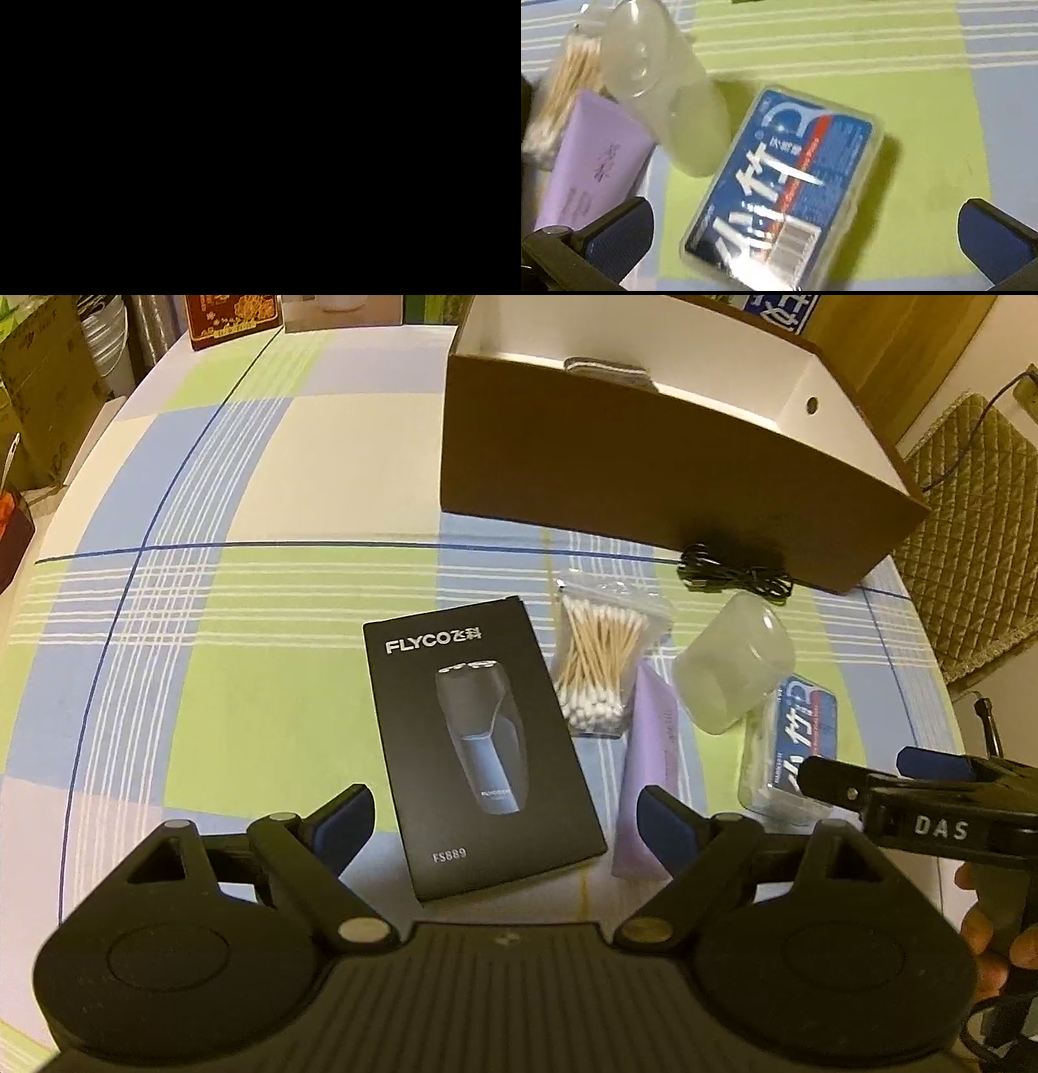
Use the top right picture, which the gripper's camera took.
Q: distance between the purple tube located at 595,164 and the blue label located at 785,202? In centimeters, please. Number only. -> 9.5
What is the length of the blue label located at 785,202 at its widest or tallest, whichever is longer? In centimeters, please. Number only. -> 7.6
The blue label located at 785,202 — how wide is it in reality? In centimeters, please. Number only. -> 4.8
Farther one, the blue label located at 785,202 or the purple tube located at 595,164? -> purple tube
